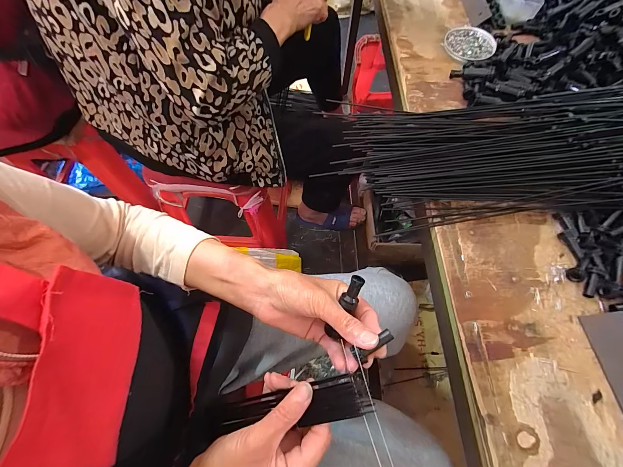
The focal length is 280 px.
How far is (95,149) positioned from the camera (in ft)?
2.757

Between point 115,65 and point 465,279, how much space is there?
60.7 cm

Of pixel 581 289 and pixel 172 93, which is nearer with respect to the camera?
pixel 581 289

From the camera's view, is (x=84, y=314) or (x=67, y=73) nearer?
(x=84, y=314)

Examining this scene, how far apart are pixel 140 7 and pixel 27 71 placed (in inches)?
18.21

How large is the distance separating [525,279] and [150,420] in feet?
1.471

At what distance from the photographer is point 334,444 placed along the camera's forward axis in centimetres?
36.0

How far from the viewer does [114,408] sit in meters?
0.211

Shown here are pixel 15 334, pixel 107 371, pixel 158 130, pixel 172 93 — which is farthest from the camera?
pixel 158 130

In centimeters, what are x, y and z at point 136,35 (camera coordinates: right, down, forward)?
(-23.0, -26.0, 37.4)

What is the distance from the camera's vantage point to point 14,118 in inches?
24.02

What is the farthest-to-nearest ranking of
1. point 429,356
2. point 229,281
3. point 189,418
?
1. point 429,356
2. point 189,418
3. point 229,281

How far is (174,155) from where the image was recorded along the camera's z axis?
59.3 cm

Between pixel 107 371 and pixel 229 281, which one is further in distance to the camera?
pixel 229 281

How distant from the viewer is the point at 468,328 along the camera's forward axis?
329 millimetres

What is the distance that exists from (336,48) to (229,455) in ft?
3.121

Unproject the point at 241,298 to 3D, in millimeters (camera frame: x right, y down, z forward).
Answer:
(-72, 67, 293)

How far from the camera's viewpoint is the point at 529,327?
33.0 centimetres

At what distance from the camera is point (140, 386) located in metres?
0.292

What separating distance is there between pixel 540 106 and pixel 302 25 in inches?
16.69

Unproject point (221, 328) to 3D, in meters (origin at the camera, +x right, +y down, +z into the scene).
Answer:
(-0.127, 0.134, 0.402)

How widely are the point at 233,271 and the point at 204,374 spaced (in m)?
0.169

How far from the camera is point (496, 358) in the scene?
31.5 cm
